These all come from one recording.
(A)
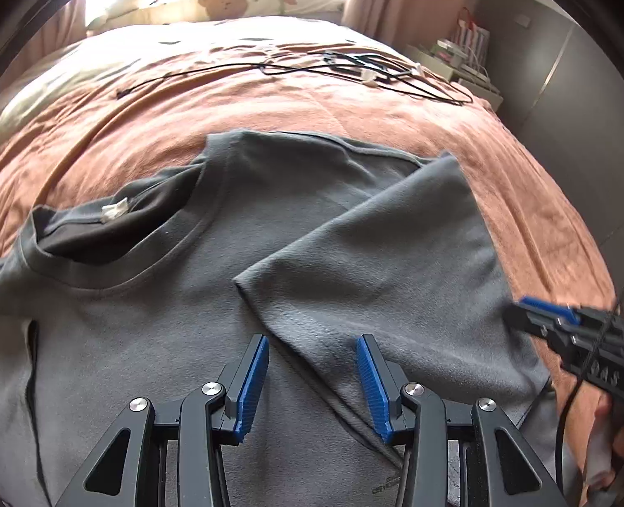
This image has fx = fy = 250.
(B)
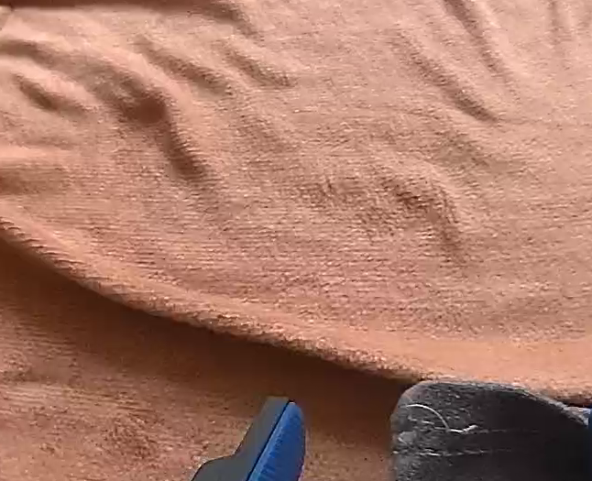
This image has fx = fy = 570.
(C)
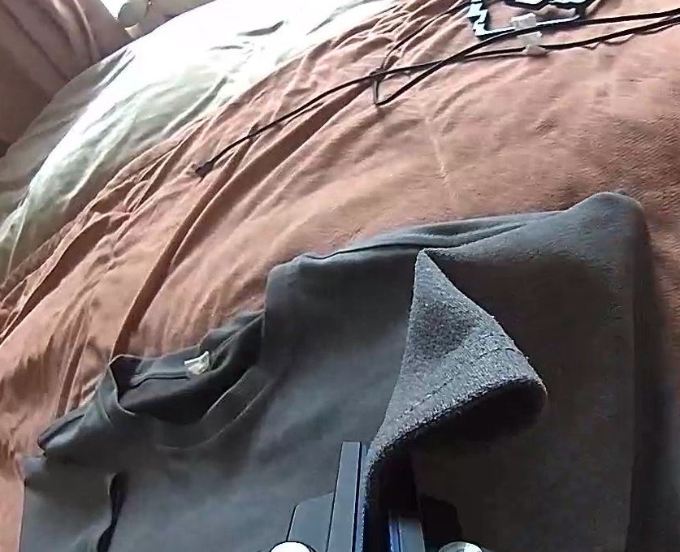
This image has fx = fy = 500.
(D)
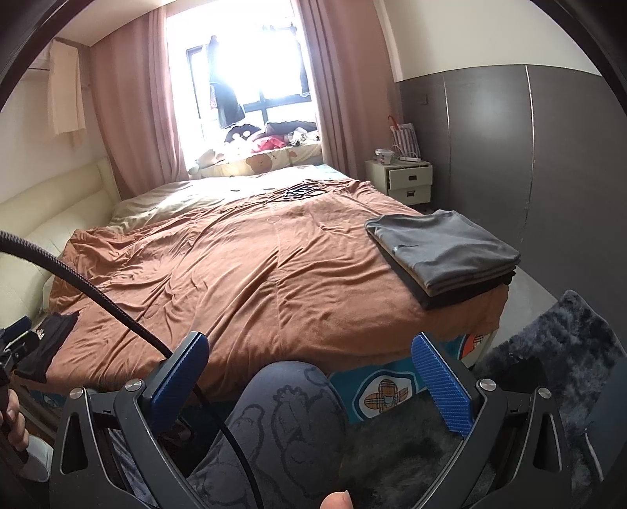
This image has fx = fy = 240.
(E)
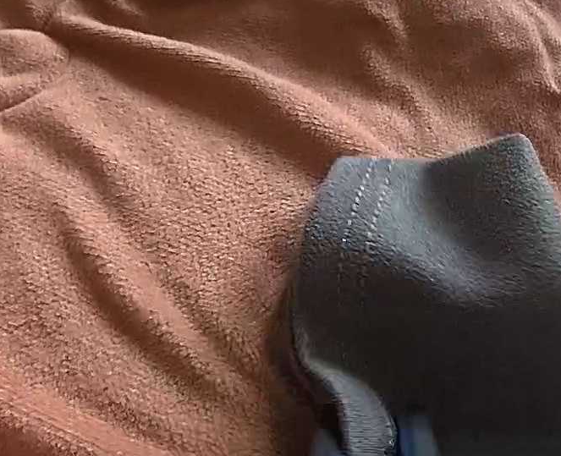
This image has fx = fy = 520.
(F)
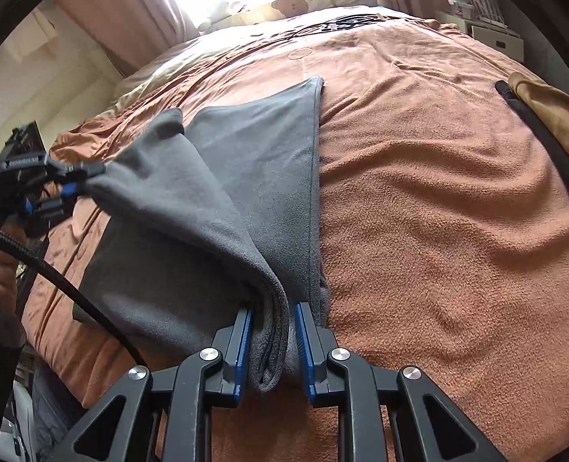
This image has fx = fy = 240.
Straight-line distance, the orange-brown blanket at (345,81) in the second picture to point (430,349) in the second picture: 0.11 m.
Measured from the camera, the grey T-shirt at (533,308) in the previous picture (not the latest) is 0.10 m away.
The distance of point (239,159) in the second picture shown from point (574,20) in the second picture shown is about 0.16 m.
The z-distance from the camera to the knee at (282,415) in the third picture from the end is 0.29 m.
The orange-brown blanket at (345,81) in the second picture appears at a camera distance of 0.22 m.
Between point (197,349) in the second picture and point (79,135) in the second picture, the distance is 0.12 m.
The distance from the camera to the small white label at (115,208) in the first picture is 0.14 m.
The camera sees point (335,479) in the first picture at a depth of 0.09 m.
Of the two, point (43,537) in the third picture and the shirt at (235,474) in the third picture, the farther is point (43,537) in the third picture.
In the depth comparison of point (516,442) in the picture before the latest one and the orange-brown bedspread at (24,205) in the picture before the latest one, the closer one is point (516,442) in the picture before the latest one.
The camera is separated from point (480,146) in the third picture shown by 0.31 m.
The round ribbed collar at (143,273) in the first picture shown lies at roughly 0.13 m from the camera.
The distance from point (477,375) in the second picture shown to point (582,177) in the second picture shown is 0.09 m.
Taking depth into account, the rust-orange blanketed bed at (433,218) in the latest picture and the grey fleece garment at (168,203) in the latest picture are 0.18 m apart.
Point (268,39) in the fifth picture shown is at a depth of 0.19 m.
